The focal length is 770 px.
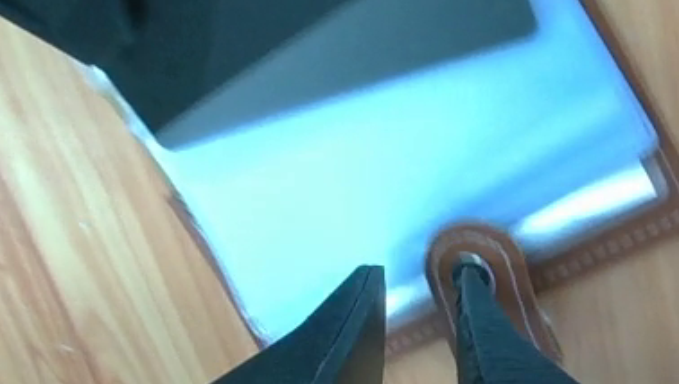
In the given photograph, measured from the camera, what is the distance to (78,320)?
0.215 metres

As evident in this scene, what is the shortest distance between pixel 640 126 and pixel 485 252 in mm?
40

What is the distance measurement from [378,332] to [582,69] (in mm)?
63

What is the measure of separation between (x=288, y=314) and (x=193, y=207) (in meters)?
0.034

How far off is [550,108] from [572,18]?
0.018m

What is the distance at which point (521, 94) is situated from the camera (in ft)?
0.487

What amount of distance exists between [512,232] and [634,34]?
47 mm

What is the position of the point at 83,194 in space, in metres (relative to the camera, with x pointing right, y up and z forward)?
(-0.061, -0.001, 0.198)

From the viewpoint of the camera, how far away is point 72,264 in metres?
0.207

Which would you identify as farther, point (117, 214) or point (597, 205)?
point (117, 214)

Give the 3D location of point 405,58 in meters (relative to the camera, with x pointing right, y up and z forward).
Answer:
(0.013, 0.026, 0.151)

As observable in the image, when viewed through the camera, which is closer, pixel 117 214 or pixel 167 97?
pixel 167 97

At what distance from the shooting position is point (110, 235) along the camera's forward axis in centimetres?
20.0

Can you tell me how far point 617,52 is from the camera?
0.141 metres

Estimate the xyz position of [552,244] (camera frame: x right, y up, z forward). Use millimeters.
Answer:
(45, -11, 158)

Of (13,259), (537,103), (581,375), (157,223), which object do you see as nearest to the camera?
(537,103)

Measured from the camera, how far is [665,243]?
0.497 feet

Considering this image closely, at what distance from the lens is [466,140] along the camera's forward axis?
15.4 cm

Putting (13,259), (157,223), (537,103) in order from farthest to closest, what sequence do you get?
(13,259), (157,223), (537,103)

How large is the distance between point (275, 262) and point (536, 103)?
7.2cm

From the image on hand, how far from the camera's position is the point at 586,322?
16.4 centimetres

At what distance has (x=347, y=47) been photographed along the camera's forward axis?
15.3cm

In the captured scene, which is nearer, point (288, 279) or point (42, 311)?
point (288, 279)
